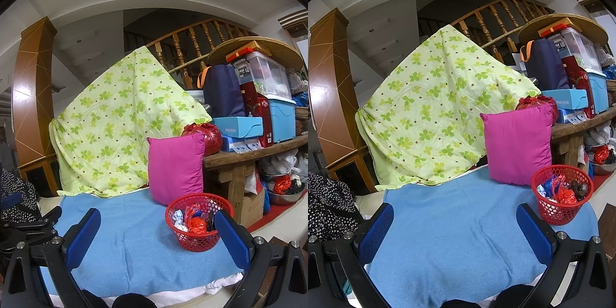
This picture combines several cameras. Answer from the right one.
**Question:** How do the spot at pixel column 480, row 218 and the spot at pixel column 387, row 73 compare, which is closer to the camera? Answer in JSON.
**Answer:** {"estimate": "spot at pixel column 480, row 218"}

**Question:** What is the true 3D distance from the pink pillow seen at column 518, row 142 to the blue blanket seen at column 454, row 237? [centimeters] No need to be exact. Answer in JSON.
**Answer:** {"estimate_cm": 47}

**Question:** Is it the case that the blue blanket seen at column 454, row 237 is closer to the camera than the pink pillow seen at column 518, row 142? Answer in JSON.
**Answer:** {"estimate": true}

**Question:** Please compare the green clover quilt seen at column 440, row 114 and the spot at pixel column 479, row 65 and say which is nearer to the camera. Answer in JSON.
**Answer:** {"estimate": "spot at pixel column 479, row 65"}

